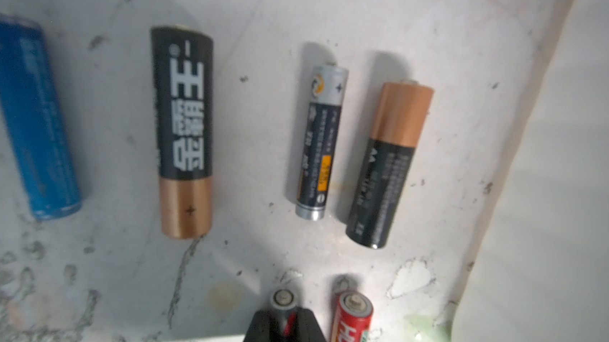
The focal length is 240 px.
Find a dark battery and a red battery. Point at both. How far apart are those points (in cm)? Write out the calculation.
Dark battery: pixel (283, 300), depth ~ 8.8 cm
Red battery: pixel (353, 333), depth ~ 9.1 cm
Difference across the image ~ 2.9 cm
Depth difference = 9.1 - 8.8 = 0.3 cm
Straight-line distance = sqrt(difference across the image**2 + depth difference**2) = sqrt(2.9**2 + 0.3**2) = 2.9 cm
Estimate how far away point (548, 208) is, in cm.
7.7
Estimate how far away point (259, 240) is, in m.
0.084
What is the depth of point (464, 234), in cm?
10.1
